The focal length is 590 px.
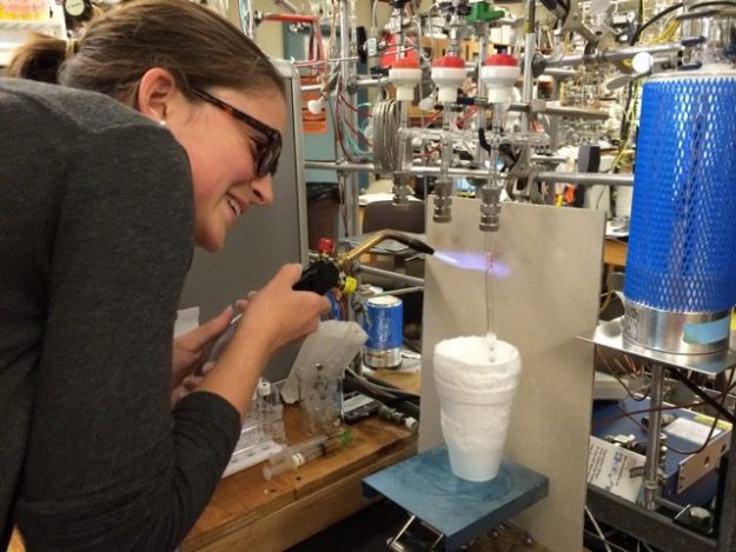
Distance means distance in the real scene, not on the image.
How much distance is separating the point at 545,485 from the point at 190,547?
0.62m

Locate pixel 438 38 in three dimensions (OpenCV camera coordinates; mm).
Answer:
(215, -725, 1784)

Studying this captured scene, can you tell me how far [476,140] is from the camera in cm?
115

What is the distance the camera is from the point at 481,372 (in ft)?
2.93

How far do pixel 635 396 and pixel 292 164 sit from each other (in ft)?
3.34

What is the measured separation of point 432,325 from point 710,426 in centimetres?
68

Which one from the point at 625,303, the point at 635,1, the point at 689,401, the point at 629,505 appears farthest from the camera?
the point at 635,1

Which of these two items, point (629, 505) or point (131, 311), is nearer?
point (131, 311)

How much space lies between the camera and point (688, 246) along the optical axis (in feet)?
2.44

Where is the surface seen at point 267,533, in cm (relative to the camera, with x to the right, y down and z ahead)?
(-19, 48, 110)

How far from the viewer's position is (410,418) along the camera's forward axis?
1.37 metres

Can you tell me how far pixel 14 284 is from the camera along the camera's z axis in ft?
1.60

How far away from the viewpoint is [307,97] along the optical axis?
2068 mm

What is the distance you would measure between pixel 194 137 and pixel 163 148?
160 millimetres

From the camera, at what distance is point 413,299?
84.4 inches

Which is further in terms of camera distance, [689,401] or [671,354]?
[689,401]

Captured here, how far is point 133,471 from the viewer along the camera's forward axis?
19.5 inches

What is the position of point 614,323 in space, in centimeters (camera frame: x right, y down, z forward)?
(40, 8, 95)

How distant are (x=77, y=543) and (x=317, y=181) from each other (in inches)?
59.5

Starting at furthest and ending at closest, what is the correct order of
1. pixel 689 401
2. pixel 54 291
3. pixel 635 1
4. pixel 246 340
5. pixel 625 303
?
pixel 635 1 → pixel 689 401 → pixel 625 303 → pixel 246 340 → pixel 54 291

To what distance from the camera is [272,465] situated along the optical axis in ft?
3.90

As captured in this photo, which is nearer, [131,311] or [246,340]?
[131,311]

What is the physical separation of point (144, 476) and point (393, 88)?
1155 mm
